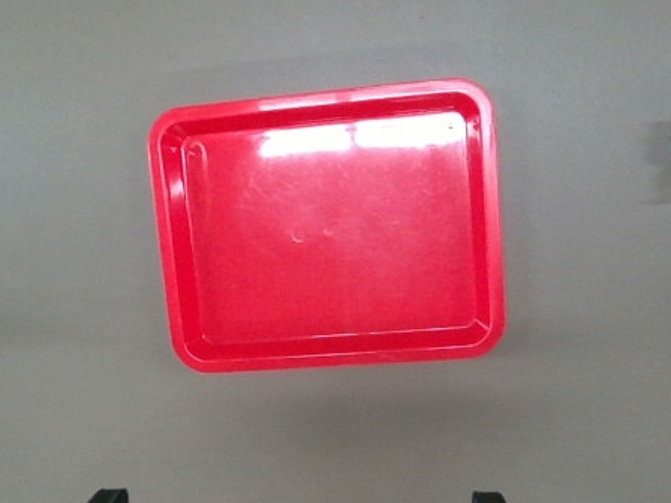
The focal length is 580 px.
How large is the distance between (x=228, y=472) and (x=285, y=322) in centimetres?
18.1

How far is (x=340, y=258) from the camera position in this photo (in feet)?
1.938

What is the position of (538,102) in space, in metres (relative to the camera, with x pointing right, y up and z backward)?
(0.194, 0.142, -0.562)

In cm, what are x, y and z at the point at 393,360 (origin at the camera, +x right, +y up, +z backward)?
(5.7, -10.8, -56.8)

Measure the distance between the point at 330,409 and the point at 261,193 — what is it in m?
0.236

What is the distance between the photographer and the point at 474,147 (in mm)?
562

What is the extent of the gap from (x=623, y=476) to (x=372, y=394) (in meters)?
0.272

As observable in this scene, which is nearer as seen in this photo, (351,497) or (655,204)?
(655,204)

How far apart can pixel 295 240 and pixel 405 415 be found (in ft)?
0.704

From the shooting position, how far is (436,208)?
1.893 feet

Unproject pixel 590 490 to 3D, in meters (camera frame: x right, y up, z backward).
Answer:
(0.265, -0.248, -0.584)

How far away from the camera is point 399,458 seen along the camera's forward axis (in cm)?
60.2

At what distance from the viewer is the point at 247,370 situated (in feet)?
2.002

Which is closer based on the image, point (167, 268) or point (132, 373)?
point (167, 268)

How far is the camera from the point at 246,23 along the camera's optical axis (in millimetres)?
584

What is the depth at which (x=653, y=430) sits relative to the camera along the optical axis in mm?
573

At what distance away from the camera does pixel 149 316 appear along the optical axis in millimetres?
618

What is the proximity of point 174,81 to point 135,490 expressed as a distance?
1.461ft

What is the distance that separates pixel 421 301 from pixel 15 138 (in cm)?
45.8

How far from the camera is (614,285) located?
567mm
